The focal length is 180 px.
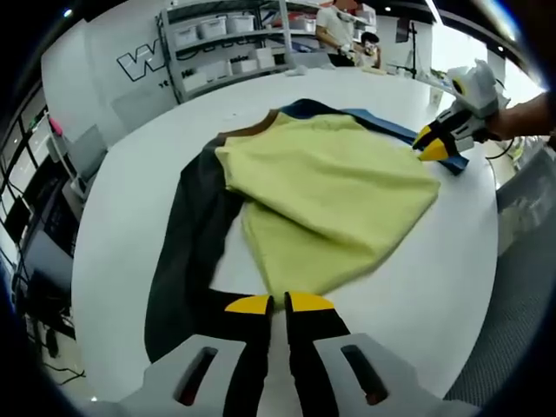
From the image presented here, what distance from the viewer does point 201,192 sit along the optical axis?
20.0 centimetres

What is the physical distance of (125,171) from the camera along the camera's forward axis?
0.332 meters

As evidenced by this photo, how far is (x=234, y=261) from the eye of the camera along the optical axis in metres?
0.157

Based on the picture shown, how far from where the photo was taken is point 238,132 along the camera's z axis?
298 millimetres

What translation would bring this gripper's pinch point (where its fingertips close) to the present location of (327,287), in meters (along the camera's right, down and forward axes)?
(0.037, 0.010, 0.004)

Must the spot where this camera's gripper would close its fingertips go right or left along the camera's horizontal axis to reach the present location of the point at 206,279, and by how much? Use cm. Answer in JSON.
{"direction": "left", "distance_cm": 6.3}

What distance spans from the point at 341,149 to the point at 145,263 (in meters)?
0.293

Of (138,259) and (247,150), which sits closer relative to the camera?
(138,259)

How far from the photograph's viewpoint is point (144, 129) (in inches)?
23.15

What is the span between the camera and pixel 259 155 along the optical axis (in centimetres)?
24.7

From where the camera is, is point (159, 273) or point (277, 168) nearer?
point (159, 273)

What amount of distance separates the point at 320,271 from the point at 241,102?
0.563 meters

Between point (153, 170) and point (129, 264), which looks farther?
point (153, 170)

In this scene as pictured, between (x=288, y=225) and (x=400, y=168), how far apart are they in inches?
6.49

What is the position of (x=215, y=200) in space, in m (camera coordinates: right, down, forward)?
(-0.070, -0.009, 0.191)

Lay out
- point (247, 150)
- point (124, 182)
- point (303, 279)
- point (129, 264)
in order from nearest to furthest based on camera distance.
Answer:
point (303, 279), point (129, 264), point (247, 150), point (124, 182)

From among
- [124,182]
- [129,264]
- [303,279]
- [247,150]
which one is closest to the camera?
[303,279]

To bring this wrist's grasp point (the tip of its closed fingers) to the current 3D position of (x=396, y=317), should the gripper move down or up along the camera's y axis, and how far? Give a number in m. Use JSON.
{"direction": "down", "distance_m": 0.035}

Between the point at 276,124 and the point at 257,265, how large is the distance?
0.875 ft

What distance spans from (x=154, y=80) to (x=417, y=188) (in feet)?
8.958

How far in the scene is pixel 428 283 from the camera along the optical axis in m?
0.115

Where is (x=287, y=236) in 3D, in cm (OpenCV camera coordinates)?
(0.5, 2.5, 16.3)

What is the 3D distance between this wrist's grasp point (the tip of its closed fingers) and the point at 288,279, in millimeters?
14

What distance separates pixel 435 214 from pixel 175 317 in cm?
28.5

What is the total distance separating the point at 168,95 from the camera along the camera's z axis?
173.6cm

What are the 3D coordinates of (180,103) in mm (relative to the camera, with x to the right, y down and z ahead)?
(-1348, -1395, 1904)

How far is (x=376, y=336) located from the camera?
99mm
